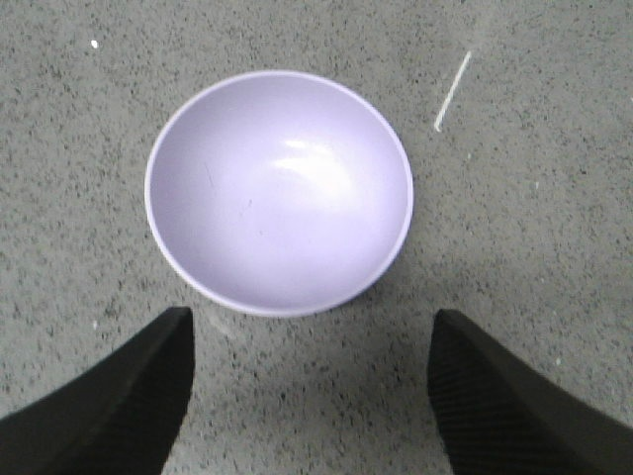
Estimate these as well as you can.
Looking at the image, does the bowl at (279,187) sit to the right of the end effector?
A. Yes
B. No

B.

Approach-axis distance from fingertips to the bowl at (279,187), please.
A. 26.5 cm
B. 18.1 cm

B.

